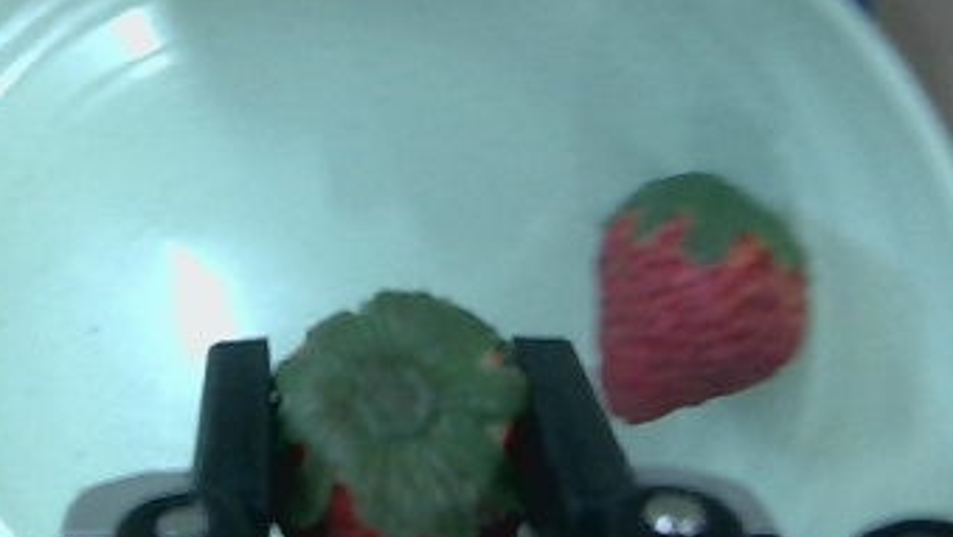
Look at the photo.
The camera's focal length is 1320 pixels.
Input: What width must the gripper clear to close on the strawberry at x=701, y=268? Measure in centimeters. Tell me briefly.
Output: The real width of the strawberry at x=701, y=268 is roughly 2.8 cm.
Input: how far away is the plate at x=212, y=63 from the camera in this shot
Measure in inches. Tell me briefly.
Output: Looking through the camera, the plate at x=212, y=63 is about 7.8 in away.
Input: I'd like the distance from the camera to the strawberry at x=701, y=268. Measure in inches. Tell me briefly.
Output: The estimated depth of the strawberry at x=701, y=268 from the camera is 7.3 in.
